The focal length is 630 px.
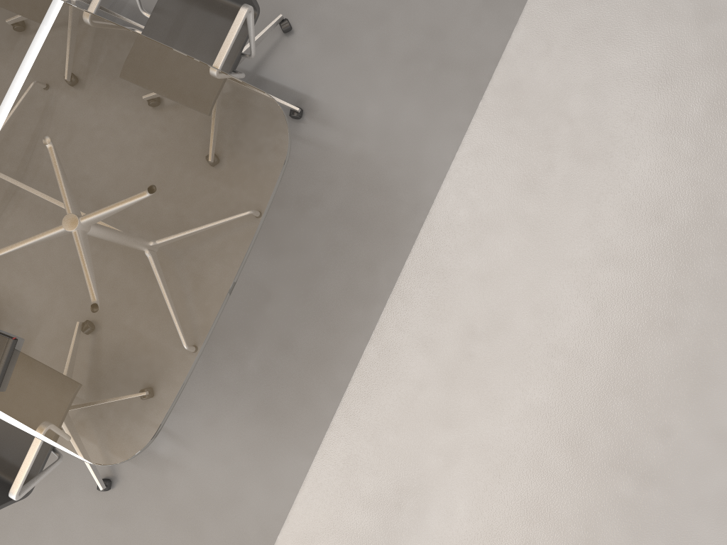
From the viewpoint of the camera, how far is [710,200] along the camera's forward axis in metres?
2.49

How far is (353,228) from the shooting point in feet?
8.83

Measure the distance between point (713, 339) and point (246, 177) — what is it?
6.12ft

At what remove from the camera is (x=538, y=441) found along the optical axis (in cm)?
249

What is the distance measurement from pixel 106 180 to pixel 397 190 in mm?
1158

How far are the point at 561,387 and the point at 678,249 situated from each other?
2.34ft

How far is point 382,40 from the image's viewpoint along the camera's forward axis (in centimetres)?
276

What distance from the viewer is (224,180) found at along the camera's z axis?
6.67ft

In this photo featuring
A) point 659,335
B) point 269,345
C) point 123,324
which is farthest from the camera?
point 269,345

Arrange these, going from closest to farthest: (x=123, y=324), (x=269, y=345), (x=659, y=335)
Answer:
(x=123, y=324)
(x=659, y=335)
(x=269, y=345)

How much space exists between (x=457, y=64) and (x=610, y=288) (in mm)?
1135

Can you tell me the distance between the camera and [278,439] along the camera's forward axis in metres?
2.64

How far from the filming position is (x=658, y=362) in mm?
2455

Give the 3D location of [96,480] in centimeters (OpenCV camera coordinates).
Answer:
(-112, 87, 265)

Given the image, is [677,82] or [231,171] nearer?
[231,171]

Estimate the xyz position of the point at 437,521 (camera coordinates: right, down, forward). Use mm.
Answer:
(296, 996, 2513)

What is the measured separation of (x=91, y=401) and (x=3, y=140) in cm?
96

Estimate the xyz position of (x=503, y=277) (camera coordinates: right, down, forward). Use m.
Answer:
(0.57, 0.02, 2.58)

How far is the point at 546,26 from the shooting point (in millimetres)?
2668

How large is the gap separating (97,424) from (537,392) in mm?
1622

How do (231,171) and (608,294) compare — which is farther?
(608,294)

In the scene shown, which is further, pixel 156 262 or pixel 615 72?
pixel 615 72

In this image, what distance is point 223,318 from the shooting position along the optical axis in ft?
8.97
